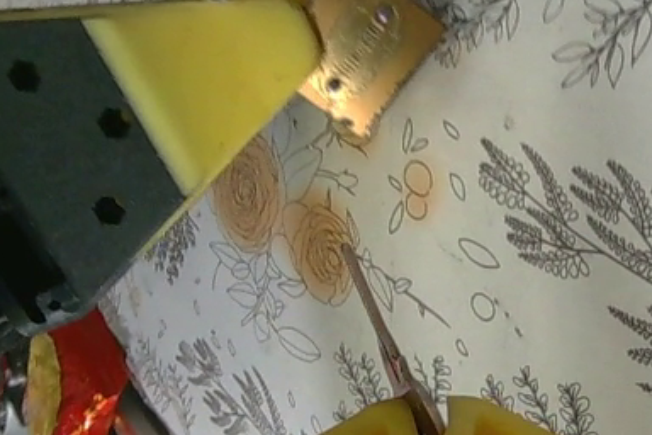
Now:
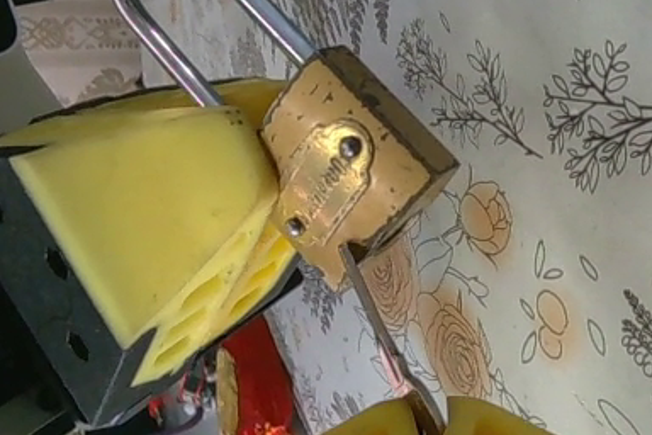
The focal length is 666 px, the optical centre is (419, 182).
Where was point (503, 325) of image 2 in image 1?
[372, 206]
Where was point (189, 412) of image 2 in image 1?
out of view
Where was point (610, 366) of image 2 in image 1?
[469, 207]
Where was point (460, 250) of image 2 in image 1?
[331, 151]
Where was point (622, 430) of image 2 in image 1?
[478, 258]
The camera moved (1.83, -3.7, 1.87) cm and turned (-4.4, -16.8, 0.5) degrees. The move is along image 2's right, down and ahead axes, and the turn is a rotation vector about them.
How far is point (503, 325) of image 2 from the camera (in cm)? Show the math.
In image 1: (372, 206)
Lens distortion: small
Without the rotation = (372, 206) rotated by (4.4, 16.8, -0.5) degrees = (570, 154)
Parallax in y = 154 - 325 = -171 px
Pixels from centre = 154 - 182 = -28 px
Depth = (focal length * move down - pixels from centre * move ahead) / parallax = (666 * (-3.7) - (-28) * 1.87) / (-171) = (-2464.2 - (-52.36)) / (-171) = -2411.84 / (-171) = 14.1 cm
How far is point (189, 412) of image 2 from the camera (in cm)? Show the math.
In image 1: out of view, so can't triangulate
Depth by eye ~ 50.1 cm
